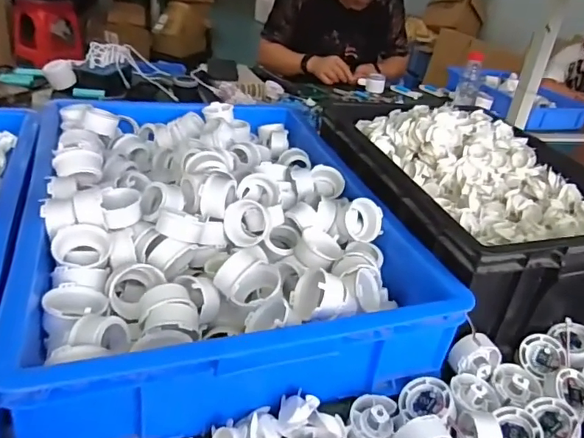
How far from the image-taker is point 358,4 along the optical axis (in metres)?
1.56

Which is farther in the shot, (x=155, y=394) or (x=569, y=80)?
(x=569, y=80)

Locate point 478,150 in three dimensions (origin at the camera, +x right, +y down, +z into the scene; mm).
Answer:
(274, -100, 706)

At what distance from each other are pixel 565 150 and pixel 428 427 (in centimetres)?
123.9

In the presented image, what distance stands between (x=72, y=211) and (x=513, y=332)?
52.4 cm

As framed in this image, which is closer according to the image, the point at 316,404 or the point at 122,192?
the point at 316,404

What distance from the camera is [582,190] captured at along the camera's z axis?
72.3cm

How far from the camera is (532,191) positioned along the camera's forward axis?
0.73 m

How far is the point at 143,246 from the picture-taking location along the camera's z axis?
56.1 cm

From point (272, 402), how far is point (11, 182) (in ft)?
1.26

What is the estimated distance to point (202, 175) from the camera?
0.59m

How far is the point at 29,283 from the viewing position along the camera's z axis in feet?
1.51

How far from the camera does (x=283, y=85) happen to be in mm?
1375

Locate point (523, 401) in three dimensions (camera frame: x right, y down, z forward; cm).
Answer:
(25.0, 19.7, 52.7)

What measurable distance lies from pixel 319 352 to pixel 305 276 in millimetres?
86

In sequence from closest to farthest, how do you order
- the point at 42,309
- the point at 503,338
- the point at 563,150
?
1. the point at 42,309
2. the point at 503,338
3. the point at 563,150

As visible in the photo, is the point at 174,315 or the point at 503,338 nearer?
the point at 174,315

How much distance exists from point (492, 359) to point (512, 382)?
3.2 centimetres

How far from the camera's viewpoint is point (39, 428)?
402 mm

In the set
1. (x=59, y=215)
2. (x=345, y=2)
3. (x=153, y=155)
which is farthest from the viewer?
(x=345, y=2)

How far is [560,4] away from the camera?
113.4 cm

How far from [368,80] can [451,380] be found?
3.645 ft

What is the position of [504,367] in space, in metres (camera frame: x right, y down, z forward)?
(0.241, 0.167, 0.551)
